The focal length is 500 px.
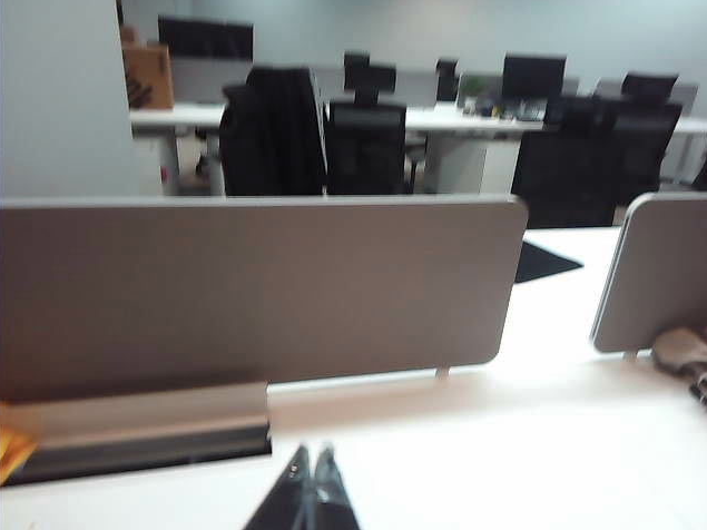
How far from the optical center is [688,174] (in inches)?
190.82

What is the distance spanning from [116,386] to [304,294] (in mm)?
318

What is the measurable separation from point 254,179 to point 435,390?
1.27 meters

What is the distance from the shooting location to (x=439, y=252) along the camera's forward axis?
2.625 ft

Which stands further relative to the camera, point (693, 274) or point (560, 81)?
point (560, 81)

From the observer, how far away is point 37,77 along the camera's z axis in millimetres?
1979

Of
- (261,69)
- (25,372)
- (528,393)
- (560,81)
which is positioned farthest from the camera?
(560,81)

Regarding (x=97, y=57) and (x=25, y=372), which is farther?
(x=97, y=57)

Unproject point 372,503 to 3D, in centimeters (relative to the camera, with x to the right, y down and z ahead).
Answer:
(2.5, 31.4, 66.6)

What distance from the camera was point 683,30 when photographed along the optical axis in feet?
15.95

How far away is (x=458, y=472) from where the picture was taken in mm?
720

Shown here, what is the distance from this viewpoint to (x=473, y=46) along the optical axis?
545.5 cm

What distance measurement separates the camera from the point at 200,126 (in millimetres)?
3705

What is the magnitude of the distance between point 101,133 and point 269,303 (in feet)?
6.28

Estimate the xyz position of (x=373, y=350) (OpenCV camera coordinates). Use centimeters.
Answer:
(3.4, 14.5, 86.0)

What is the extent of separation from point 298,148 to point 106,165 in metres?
0.97

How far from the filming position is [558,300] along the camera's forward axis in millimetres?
1248

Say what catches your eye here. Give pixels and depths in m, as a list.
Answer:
- long grey fabric partition panel (253, 292): 0.760 m
